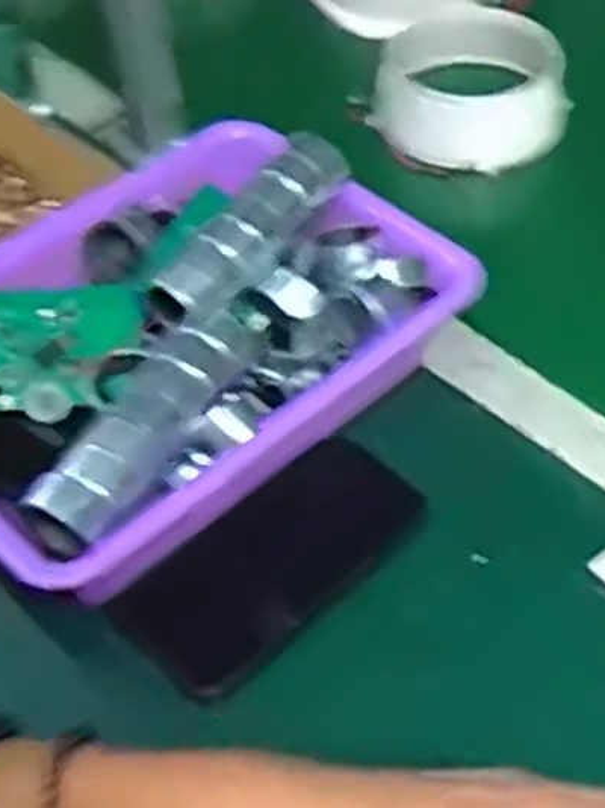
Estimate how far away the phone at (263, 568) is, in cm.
56.7
